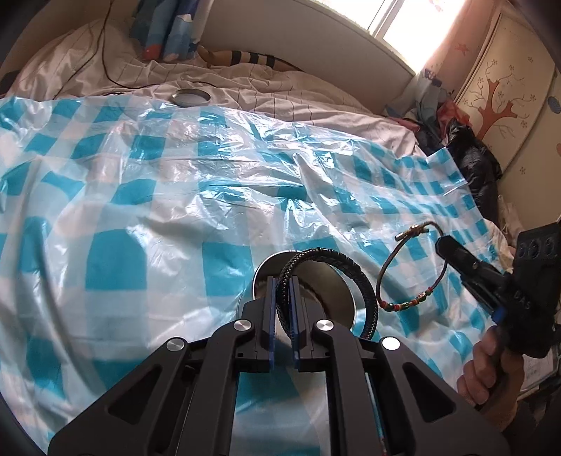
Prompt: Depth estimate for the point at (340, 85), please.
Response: 34.6 inches

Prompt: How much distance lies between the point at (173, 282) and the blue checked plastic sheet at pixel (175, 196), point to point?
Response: 4.0 inches

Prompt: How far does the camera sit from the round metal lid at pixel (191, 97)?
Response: 16.7 inches

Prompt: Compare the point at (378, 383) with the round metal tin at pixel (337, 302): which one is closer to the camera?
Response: the point at (378, 383)

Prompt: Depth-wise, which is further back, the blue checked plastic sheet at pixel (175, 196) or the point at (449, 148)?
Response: the point at (449, 148)

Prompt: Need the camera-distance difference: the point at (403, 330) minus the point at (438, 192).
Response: -16.3 inches

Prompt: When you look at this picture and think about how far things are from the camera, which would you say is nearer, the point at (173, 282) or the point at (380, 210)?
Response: the point at (173, 282)

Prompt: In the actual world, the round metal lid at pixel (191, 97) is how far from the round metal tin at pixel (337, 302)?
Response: 20.7 inches

